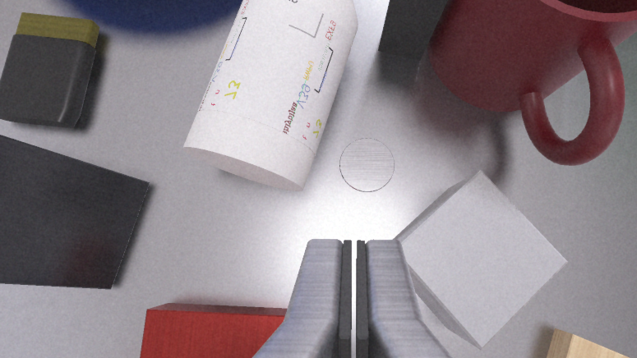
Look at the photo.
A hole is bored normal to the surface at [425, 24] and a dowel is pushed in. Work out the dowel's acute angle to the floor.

0 deg

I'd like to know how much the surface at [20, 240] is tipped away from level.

61 deg

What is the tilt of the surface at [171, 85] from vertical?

90 deg

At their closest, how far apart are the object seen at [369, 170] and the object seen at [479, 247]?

2.1 centimetres

